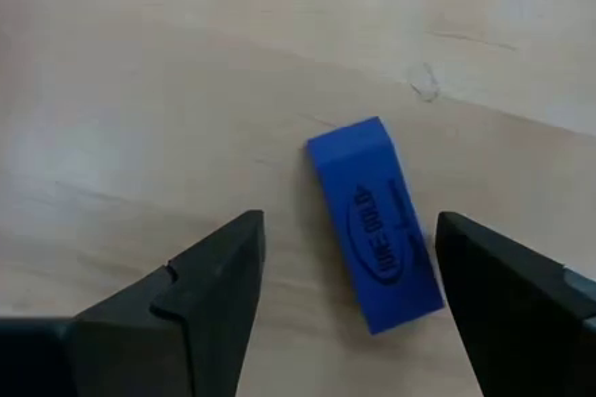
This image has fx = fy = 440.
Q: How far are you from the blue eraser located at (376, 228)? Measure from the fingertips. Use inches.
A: around 0.2 inches
